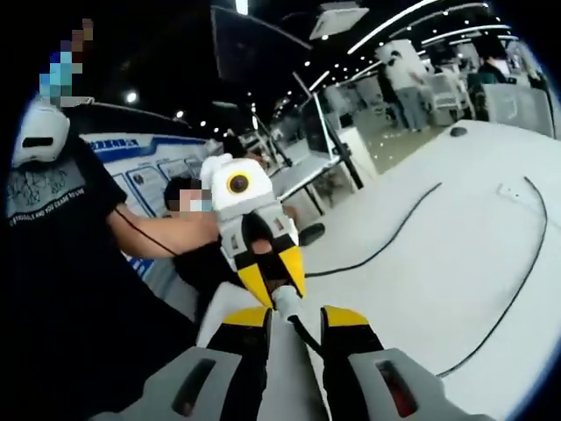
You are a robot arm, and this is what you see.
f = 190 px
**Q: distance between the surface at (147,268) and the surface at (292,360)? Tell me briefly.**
Approximately 56.8 inches.

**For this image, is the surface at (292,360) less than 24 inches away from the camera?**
yes

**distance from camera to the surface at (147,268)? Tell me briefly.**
It's about 44.9 inches away.

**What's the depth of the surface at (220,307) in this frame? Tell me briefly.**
Its depth is about 12.7 inches.

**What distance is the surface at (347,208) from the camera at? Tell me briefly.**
It's roughly 24.0 inches from the lens.

